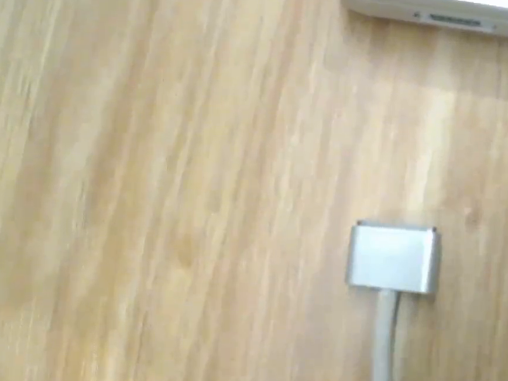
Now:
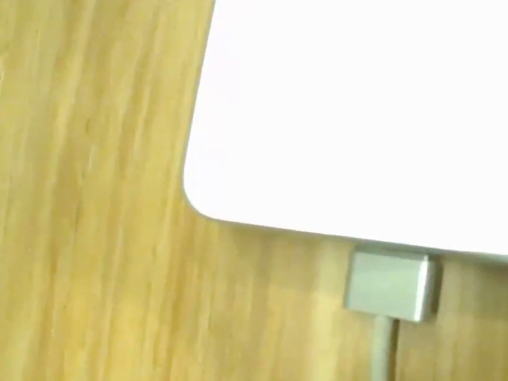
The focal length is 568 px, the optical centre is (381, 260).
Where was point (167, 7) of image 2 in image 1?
out of view
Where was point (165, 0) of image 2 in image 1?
out of view
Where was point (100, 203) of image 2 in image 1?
out of view
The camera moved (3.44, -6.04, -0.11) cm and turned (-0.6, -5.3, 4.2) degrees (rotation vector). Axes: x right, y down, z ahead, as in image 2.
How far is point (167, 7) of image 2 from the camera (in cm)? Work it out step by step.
Match in image 1: out of view, so can't triangulate
Estimated depth ≈ 13.4 cm
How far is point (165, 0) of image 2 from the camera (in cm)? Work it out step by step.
Match in image 1: out of view, so can't triangulate
Estimated depth ≈ 13.5 cm
